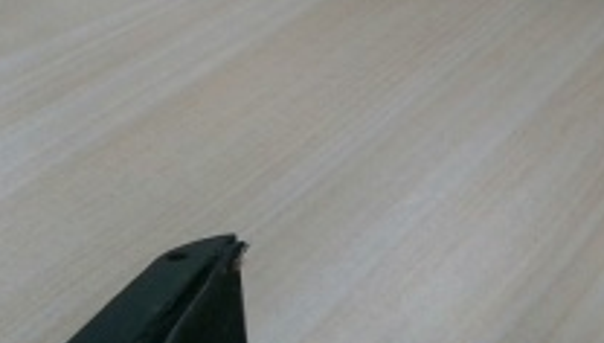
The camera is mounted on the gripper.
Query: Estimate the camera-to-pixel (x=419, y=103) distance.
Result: Roughly 18.5 cm from the viewpoint.
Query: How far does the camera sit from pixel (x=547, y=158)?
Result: It's 16.9 cm away.
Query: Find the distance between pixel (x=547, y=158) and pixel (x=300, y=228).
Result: Somewhere around 7.1 cm.
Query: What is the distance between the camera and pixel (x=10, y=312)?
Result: It's 14.9 cm away.
